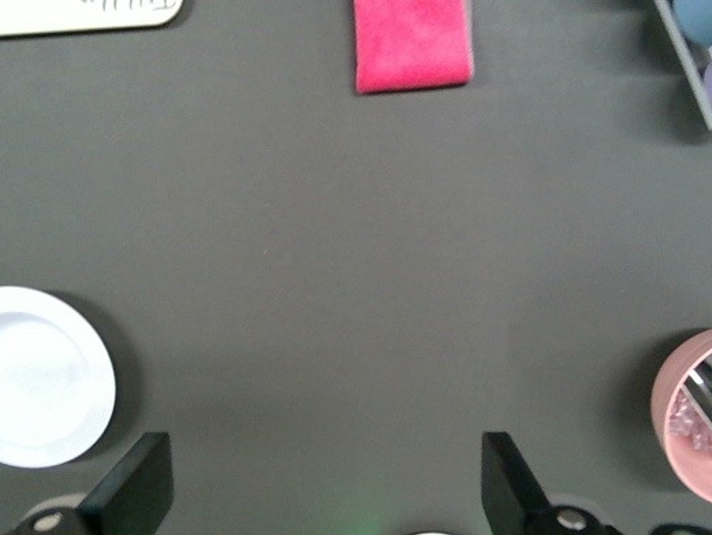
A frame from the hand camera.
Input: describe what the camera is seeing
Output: A grey surface seen from above with two dark gripper fingers at the bottom, a white plate at the left, a folded pink cloth at the top, a pink container at the right, and partly visible items in the upper corners.
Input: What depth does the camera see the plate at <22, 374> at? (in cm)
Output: about 62.2 centimetres
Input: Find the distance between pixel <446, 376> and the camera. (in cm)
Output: about 61.9 centimetres
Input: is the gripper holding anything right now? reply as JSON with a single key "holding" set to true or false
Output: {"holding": false}
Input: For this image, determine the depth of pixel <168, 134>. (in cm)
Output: about 57.5 centimetres
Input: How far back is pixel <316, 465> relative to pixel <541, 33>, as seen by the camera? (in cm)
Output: about 10.1 centimetres
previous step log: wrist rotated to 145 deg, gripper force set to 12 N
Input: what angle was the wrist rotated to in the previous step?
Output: The wrist was rotated to 145 deg.
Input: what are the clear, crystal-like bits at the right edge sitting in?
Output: a pink cup-like container
